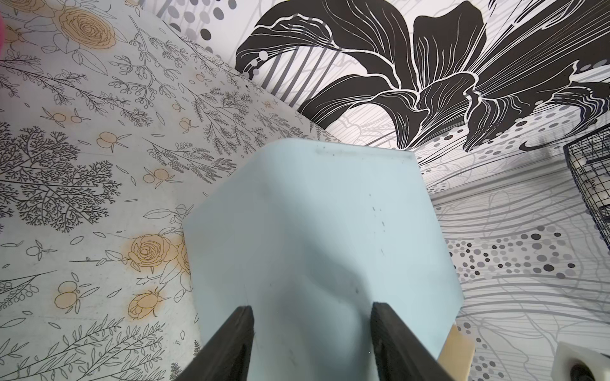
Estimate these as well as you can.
A string stretched from pixel x=558, y=37 to pixel x=507, y=15 would measure 9.7 cm.
From the viewpoint of this photo, pixel x=558, y=37 is 29.6 cm away.
Pixel x=342, y=220 appears at a camera distance of 10.4 cm.
